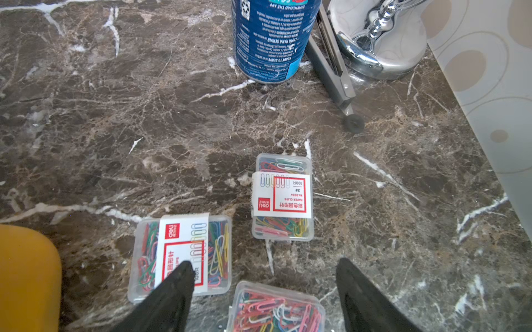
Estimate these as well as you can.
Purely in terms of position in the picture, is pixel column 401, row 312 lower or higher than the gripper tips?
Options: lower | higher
lower
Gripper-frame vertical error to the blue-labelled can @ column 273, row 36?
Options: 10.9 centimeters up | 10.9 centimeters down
10.9 centimeters up
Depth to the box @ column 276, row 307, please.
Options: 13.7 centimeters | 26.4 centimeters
13.7 centimeters
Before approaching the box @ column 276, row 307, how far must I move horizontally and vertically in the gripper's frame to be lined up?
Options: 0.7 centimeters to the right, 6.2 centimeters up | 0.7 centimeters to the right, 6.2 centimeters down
0.7 centimeters to the right, 6.2 centimeters down
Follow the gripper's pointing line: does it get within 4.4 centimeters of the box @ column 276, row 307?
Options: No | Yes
No
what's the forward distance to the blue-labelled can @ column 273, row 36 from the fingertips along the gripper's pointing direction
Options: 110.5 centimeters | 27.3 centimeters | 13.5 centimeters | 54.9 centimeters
13.5 centimeters
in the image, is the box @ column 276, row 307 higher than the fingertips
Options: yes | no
no
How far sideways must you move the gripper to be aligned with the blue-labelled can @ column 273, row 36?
0.6 centimeters to the right.
